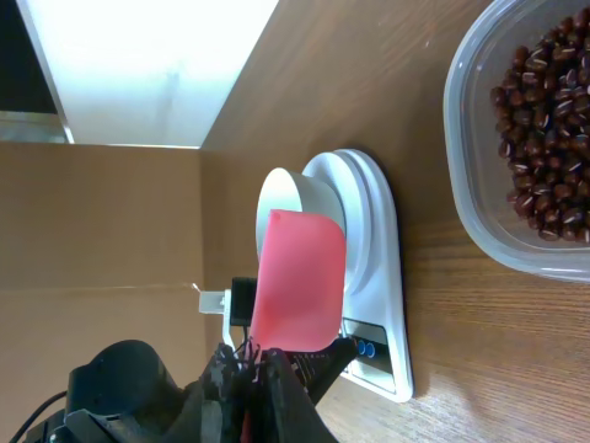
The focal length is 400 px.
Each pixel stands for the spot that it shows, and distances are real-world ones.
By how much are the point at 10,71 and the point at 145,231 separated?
1.954 ft

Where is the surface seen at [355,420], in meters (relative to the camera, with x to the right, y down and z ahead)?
(0.060, 0.200, 0.409)

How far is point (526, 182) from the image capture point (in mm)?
185

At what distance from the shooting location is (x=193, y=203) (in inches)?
46.04

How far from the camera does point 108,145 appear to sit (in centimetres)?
111.3

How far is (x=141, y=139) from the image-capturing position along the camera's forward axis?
110.1cm

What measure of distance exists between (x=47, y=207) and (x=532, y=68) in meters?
1.15

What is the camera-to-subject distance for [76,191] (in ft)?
3.48

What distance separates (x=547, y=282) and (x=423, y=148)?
0.13 metres

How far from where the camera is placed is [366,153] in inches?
15.47

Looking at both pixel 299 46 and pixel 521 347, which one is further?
pixel 299 46

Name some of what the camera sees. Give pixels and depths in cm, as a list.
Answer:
- bean tub (556,147): 17.8 cm

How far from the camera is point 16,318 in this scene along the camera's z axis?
94.6 cm

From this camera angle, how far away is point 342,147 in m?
0.43

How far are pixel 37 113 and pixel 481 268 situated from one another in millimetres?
1208

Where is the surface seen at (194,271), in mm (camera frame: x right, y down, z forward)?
(-291, 144, 1133)

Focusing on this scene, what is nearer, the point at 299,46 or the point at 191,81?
the point at 299,46

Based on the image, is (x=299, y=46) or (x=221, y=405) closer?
(x=221, y=405)
